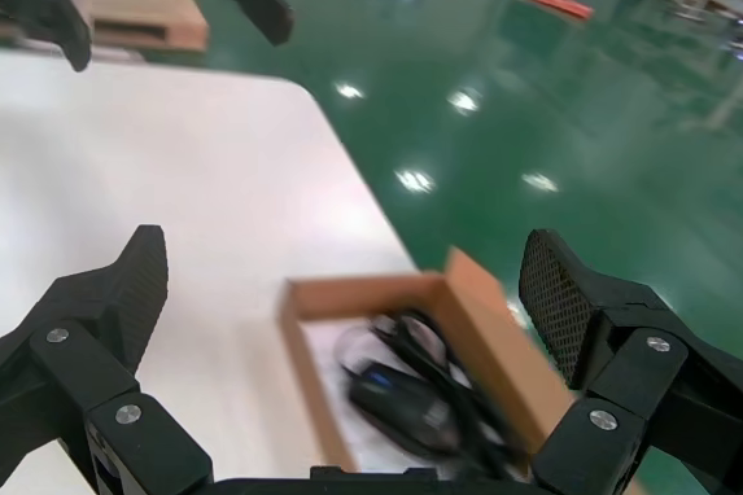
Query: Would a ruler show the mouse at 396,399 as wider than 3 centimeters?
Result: Yes.
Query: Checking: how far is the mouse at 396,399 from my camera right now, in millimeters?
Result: ~495 millimeters.
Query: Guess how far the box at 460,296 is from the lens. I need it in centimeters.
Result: ~56.2 centimeters.
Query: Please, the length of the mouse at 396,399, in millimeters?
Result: ~107 millimeters.
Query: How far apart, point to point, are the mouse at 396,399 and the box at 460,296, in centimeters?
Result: ~12.9 centimeters.
